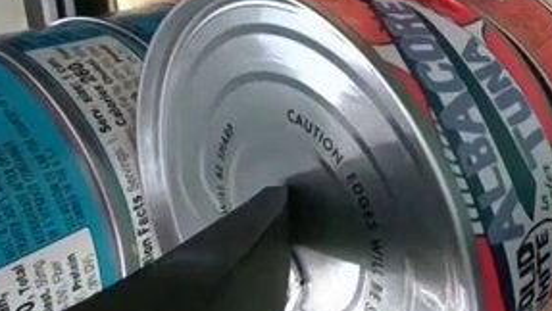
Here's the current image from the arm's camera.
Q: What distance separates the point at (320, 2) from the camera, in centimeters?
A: Roughly 8.7 centimeters.
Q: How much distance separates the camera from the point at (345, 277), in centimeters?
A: Roughly 9.8 centimeters.
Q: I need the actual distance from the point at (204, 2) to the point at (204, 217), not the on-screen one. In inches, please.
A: Roughly 1.7 inches.
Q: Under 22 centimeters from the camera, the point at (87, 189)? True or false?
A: True.
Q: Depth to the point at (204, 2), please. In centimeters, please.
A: Roughly 10.0 centimeters.
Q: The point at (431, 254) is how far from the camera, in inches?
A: Roughly 3.3 inches.
